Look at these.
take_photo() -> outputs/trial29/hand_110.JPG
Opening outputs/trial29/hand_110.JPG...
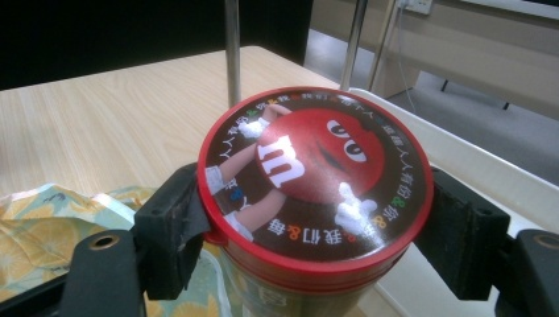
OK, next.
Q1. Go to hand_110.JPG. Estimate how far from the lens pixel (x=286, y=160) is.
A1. It's 81mm away.

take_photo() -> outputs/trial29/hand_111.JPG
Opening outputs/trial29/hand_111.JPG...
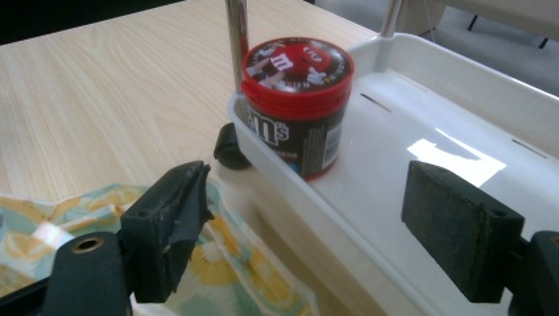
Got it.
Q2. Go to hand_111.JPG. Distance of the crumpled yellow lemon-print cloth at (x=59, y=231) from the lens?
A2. It's roughly 129mm from the lens.

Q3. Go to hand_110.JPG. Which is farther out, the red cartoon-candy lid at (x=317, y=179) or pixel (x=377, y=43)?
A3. Pixel (x=377, y=43), I'd say.

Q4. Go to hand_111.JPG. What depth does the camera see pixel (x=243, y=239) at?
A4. I'd say 176mm.

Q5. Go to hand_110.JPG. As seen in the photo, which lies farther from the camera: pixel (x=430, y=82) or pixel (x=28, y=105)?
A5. Probably pixel (x=430, y=82).

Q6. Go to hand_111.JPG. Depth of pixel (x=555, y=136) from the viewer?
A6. It's roughly 219mm from the lens.

